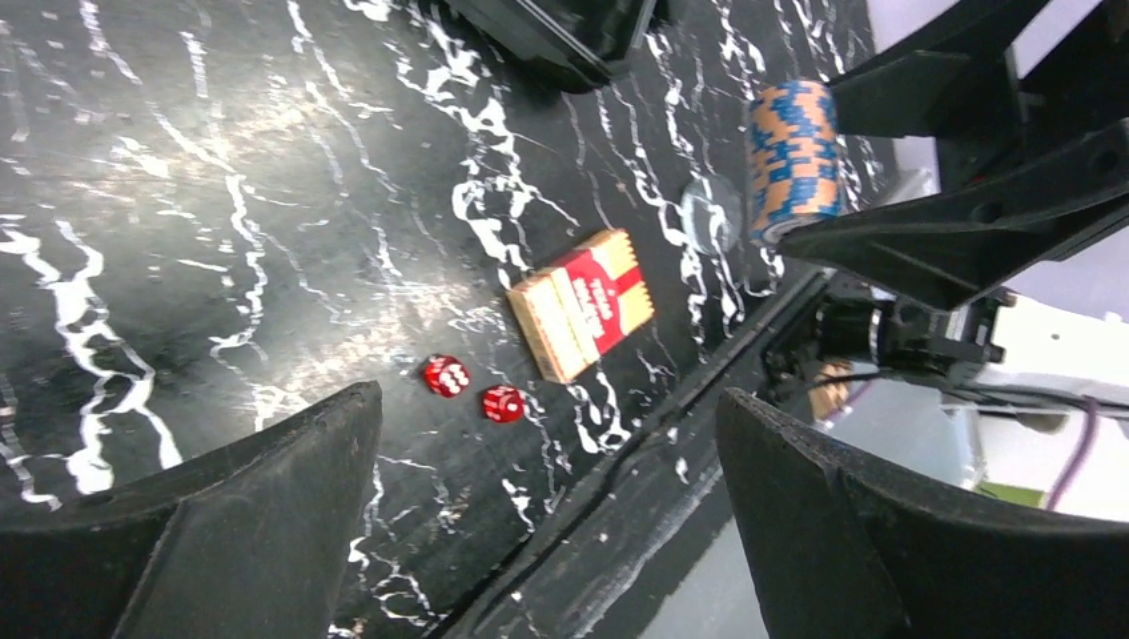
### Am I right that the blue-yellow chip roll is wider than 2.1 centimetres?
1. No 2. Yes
2

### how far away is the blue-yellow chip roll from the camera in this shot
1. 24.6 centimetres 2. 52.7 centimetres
1

